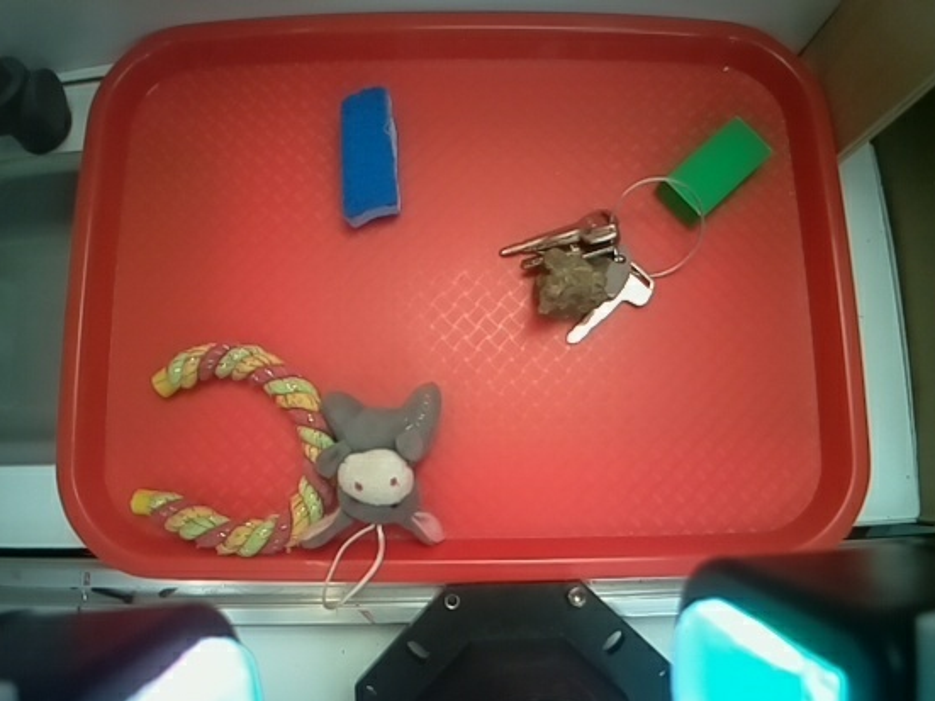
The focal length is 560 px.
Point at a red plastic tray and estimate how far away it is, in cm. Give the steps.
Pixel: (693, 433)
Endpoints: (70, 298), (852, 298)
Size in the image = 852 - 70 = 782 px
Actual size ~ 41.1 cm
Distance from the camera = focal length * actual size / size in the image = 560 * 41.1 / 782 = 29.4 cm
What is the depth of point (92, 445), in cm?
27.4
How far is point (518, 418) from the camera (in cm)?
29.0
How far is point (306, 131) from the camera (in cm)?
30.1
